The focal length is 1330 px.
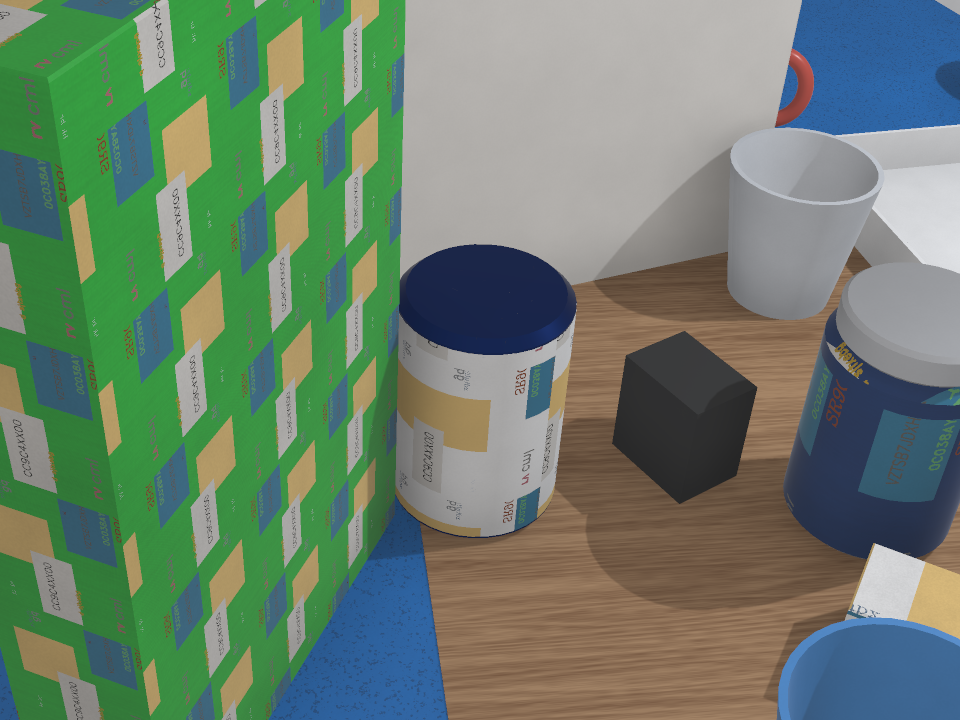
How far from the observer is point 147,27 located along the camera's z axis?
0.30m

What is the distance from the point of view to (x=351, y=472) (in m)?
0.52

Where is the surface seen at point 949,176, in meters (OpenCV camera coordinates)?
(0.300, -0.117, 0.851)

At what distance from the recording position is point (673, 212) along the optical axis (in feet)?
2.42

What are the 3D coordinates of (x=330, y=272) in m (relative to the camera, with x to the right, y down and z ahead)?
(-0.050, -0.029, 0.442)

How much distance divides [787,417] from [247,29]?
1.300ft

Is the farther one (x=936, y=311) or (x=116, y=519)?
(x=936, y=311)

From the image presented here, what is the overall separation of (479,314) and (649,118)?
0.704 feet

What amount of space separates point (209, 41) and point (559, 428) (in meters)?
0.28

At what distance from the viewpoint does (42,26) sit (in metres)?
0.29

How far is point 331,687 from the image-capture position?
0.52 metres

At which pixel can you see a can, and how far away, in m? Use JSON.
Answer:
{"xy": [481, 388], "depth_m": 0.524}

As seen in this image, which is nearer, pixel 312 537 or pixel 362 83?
pixel 362 83

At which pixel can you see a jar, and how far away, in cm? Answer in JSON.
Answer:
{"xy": [883, 416], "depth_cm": 53.1}

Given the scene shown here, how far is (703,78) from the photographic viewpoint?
688 mm

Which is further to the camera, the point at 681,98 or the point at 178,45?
the point at 681,98

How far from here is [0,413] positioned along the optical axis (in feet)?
1.11

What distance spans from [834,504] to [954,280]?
10.7cm

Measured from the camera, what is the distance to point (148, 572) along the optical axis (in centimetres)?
37.2
